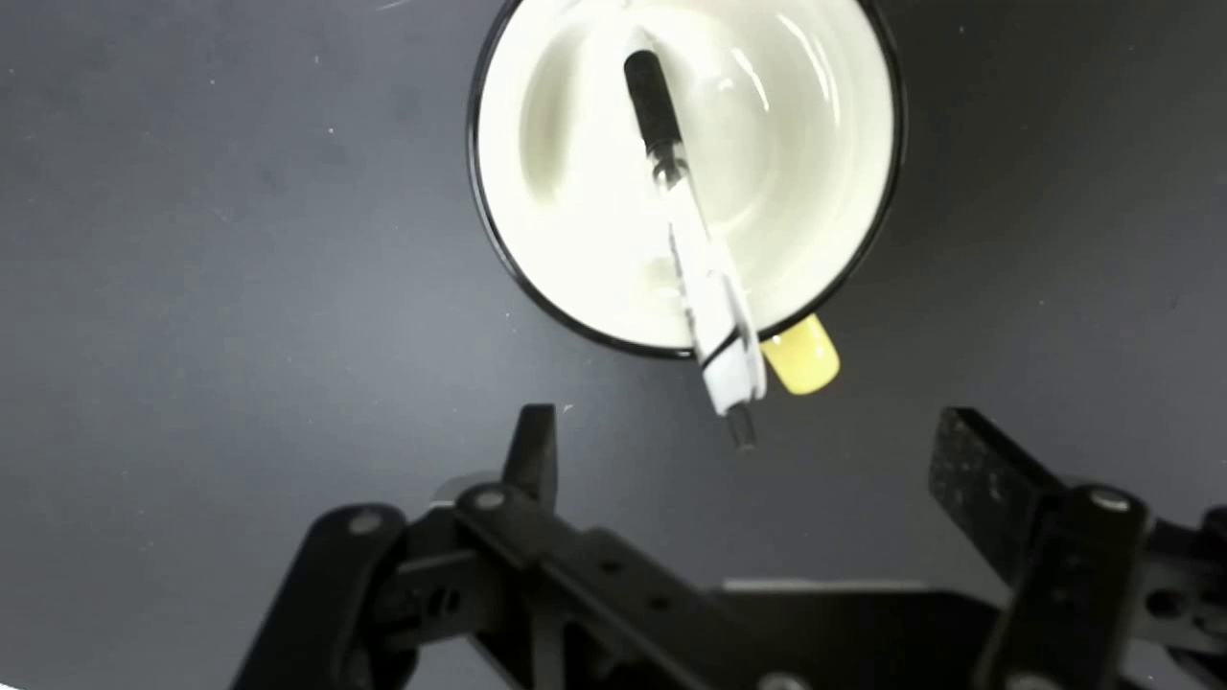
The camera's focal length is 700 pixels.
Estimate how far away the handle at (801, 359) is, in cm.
18.6
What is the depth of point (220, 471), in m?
0.277
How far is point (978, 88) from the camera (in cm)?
23.3
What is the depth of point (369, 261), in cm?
25.0
